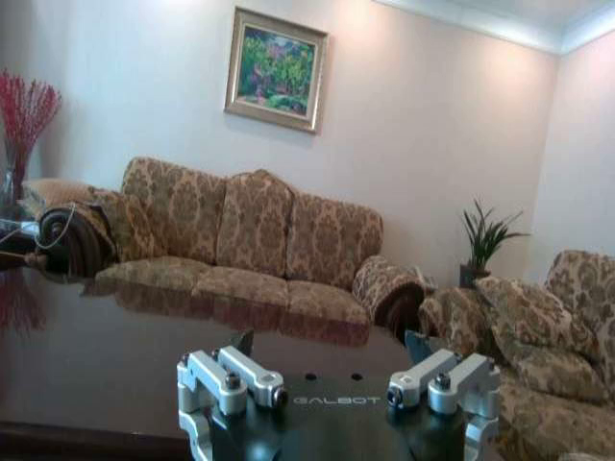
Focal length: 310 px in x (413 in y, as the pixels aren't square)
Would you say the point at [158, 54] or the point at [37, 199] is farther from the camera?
Farther: the point at [158, 54]
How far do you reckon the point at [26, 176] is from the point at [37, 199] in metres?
approx 0.54m
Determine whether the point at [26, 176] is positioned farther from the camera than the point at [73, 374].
yep
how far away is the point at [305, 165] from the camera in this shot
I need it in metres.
Roughly 2.79m.
